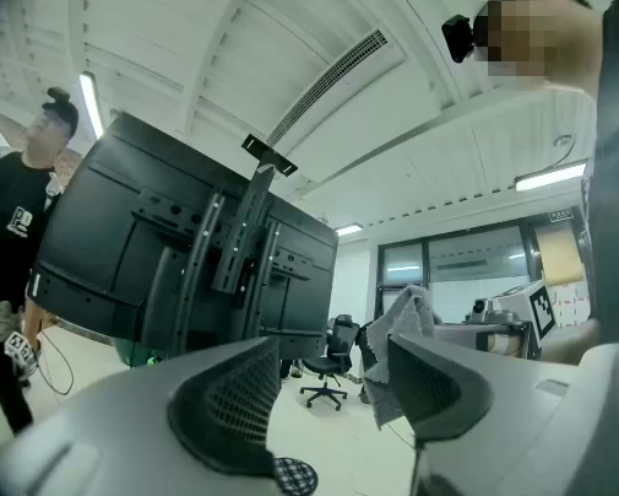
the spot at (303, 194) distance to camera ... 8.9 feet
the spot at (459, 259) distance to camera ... 8.2 feet
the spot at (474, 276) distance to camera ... 7.3 feet
